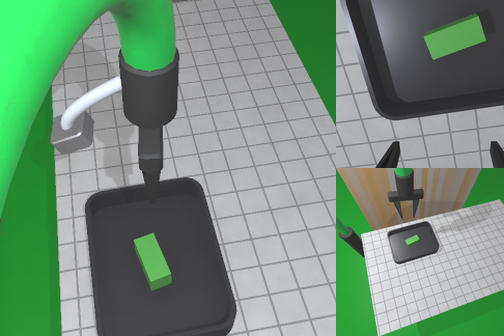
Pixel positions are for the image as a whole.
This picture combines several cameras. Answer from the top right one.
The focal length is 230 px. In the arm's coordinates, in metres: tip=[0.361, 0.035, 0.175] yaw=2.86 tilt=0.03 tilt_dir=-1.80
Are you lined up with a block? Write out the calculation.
Block: pixel (454, 36)
Where the gripper would land: (445, 46)
Error right in the picture ~ 0.014 m
Error up in the picture ~ 0.014 m
Picture right, in the arm's axes = (cos(yaw), sin(yaw)) = (cos(2.86), sin(2.86)) = (-0.961, 0.278)
Picture up, in the arm's axes = (-sin(yaw), cos(yaw)) = (-0.278, -0.961)
Move = error right * picture right + error up * picture up = 0.014 * (-0.961, 0.278) + 0.014 * (-0.278, -0.961) = (-0.017, -0.010) m
New position = tip + move = (0.361, 0.035) + (-0.017, -0.010) = (0.344, 0.025) m
Length of the move = sqrt((-0.017)**2 + (-0.010)**2) = 0.01972 m
Lined up (within 0.02 m)? 0.01972 < 0.02, so yes
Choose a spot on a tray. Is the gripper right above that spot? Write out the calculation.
Tray: pixel (462, 73)
Where the gripper would land: (445, 46)
Error right in the picture ~ 0.029 m
Error up in the picture ~ -0.057 m
Picture right, in the arm's axes = (cos(yaw), sin(yaw)) = (cos(2.86), sin(2.86)) = (-0.961, 0.278)
Picture up, in the arm's axes = (-sin(yaw), cos(yaw)) = (-0.278, -0.961)
Move = error right * picture right + error up * picture up = 0.029 * (-0.961, 0.278) + (-0.057) * (-0.278, -0.961) = (-0.012, 0.063) m
New position = tip + move = (0.361, 0.035) + (-0.012, 0.063) = (0.349, 0.098) m
Length of the move = sqrt((-0.012)**2 + 0.063**2) = 0.064 m
Lined up (within 0.02 m)? 0.064 >= 0.02, so no
